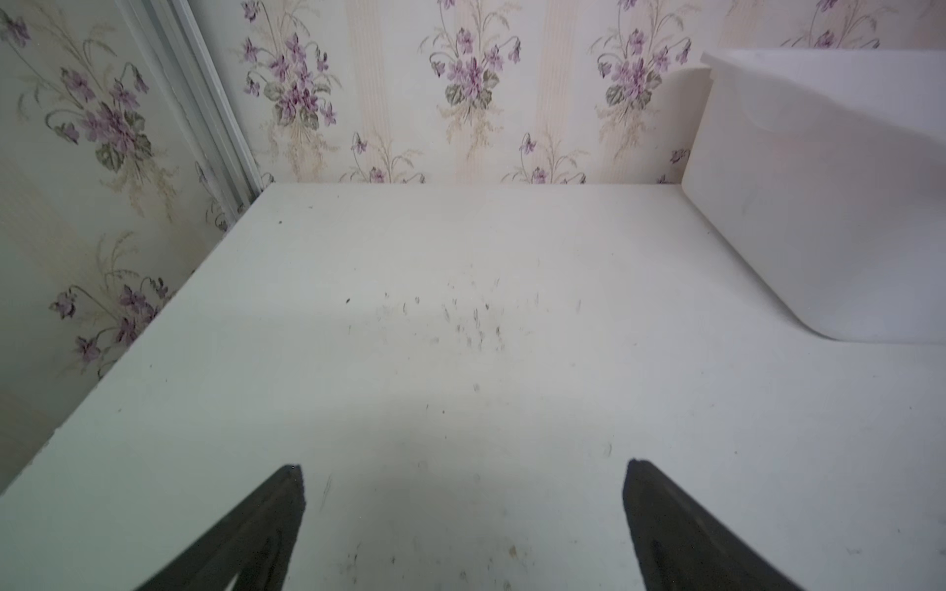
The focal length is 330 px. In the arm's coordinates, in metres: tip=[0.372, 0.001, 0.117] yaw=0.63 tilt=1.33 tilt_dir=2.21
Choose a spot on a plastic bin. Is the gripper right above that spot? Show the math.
Plastic bin: at (816, 175)
Where the gripper would land: (471, 577)
Offset right in the picture ≈ 0.261 m
Offset up in the picture ≈ 0.198 m
Picture right, in the arm's axes = (cos(yaw), sin(yaw)) = (cos(0.63), sin(0.63)) = (0.808, 0.589)
Picture up, in the arm's axes = (-sin(yaw), cos(yaw)) = (-0.589, 0.808)
Move = offset right × picture right + offset up × picture up = 0.261 × (0.808, 0.589) + 0.198 × (-0.589, 0.808) = (0.094, 0.314) m
Goal = tip + move = (0.372, 0.001) + (0.094, 0.314) = (0.466, 0.315) m
Distance to move = √(0.094² + 0.314²) = 0.328 m
Lined up (within 0.02 m)? 0.328 ≥ 0.02, so no
